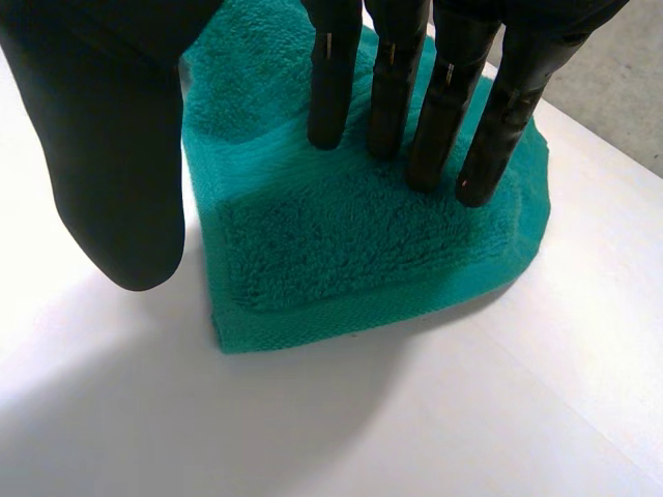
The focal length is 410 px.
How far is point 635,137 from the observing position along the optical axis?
549 mm

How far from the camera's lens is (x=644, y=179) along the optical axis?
515 mm

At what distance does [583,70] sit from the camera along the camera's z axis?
0.557 m

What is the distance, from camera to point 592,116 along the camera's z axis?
57.0 cm

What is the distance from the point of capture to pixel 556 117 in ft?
1.832
